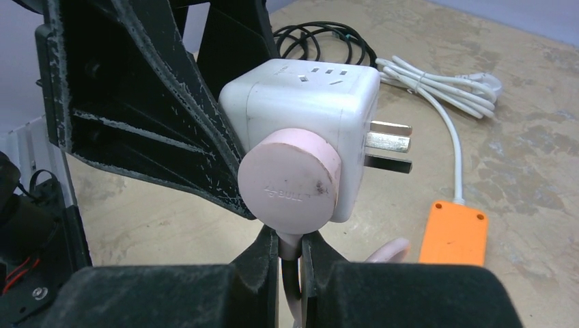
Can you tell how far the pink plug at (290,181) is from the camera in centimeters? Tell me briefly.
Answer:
Estimated at 10 cm.
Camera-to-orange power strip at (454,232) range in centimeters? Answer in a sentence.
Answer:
It's roughly 27 cm from the lens.
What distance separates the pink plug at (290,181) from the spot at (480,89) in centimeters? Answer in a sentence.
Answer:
The distance is about 36 cm.
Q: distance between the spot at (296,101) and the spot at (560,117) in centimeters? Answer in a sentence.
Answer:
That's roughly 42 cm.
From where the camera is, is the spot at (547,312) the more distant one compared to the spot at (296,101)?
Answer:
yes
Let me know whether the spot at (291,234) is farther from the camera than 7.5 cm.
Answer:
yes
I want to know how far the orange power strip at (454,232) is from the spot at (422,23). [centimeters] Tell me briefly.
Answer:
Approximately 43 cm.
